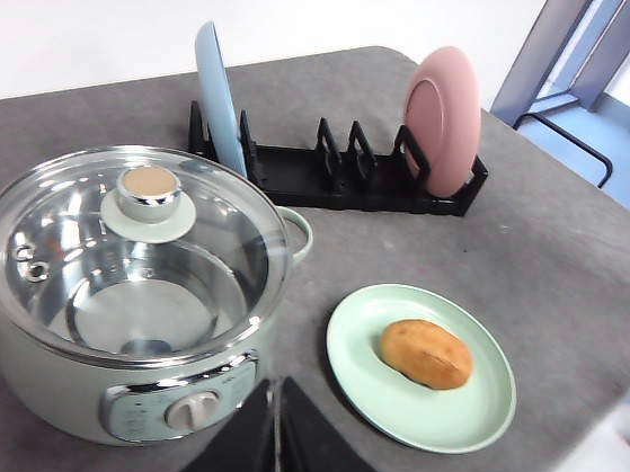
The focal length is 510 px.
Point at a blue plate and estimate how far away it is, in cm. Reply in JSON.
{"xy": [215, 95], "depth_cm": 55.4}
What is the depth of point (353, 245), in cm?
67.9
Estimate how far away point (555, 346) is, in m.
0.624
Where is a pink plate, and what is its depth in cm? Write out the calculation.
Location: (444, 113)
Opposite edges: (441, 47), (441, 197)
Span in the image = 197 - 47 = 150 px
Actual span: about 19.5 cm
Depth = focal length * actual span / span in the image = 510 * 19.5 / 150 = 66.3 cm
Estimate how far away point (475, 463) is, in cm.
49.4
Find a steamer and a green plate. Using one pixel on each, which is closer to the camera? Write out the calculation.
Steamer: at (56, 384), depth: about 36.0 cm
Green plate: at (405, 418), depth: about 50.9 cm
Comparison: 36.0 < 50.9
Closer to the camera: steamer
